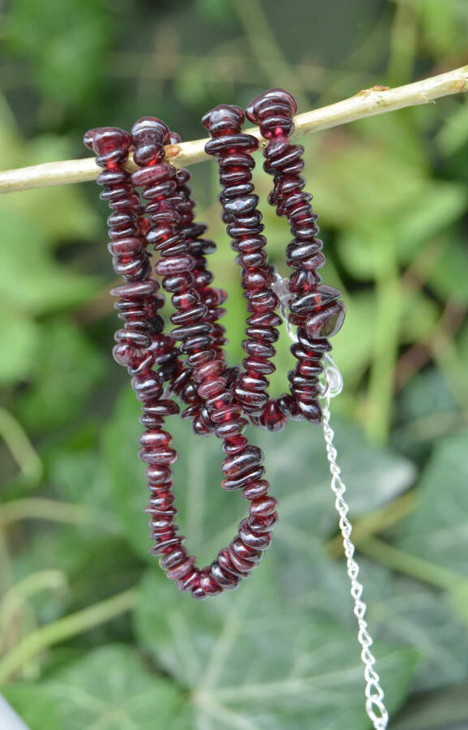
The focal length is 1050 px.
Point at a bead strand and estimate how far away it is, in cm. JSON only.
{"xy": [210, 390], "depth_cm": 17.8}
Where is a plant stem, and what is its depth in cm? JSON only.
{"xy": [384, 340], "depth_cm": 28.9}
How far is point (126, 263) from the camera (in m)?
0.18
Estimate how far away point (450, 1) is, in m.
0.28
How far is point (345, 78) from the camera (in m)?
0.32
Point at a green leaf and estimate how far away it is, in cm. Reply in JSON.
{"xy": [282, 474], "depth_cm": 25.2}
